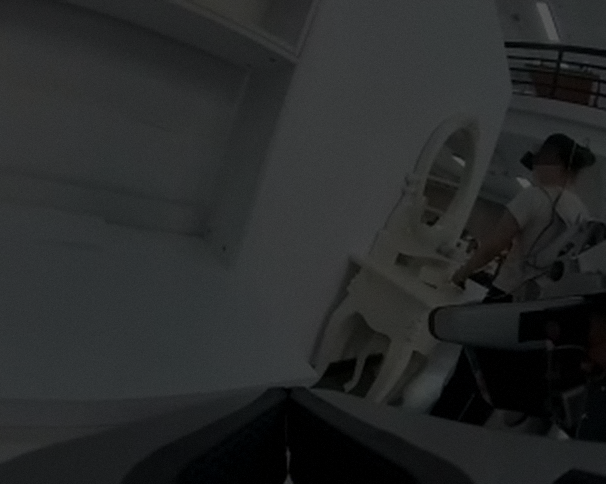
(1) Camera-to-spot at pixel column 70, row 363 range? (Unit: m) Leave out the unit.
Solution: 0.282
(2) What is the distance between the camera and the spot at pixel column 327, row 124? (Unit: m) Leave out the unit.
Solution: 1.008
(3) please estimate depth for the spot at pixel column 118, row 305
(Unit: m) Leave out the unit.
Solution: 0.422
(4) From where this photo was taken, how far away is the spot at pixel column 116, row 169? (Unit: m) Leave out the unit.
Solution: 0.686
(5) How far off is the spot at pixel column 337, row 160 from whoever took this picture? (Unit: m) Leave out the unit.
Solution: 1.095
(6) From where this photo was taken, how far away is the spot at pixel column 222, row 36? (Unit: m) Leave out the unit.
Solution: 0.556
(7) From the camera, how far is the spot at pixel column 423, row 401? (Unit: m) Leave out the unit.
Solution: 1.572
